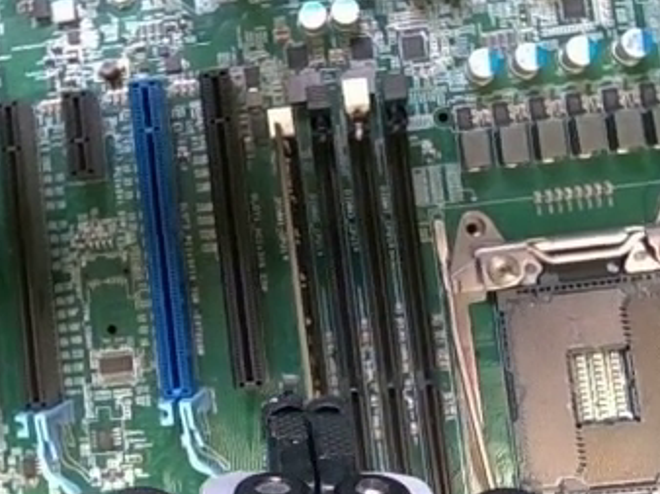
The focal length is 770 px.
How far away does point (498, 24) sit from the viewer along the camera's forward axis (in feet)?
0.731

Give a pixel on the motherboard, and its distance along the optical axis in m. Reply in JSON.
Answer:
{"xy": [110, 282], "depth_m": 0.221}

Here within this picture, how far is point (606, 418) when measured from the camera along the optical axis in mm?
219

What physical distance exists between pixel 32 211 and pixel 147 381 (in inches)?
2.36

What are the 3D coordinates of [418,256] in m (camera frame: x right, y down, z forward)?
(0.024, 0.002, 0.218)

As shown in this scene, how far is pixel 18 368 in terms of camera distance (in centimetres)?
22.0

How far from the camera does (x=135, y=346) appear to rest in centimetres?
22.1

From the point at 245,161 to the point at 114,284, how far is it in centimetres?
5.3

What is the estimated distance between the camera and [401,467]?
21.7 cm

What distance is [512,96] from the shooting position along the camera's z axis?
0.730ft

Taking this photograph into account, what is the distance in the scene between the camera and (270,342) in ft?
0.723

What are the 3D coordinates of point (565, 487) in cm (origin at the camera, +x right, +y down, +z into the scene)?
(6.3, 6.5, 21.8)

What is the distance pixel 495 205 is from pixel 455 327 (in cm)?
3.7

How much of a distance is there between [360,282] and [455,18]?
0.080 meters

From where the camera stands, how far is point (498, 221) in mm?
222
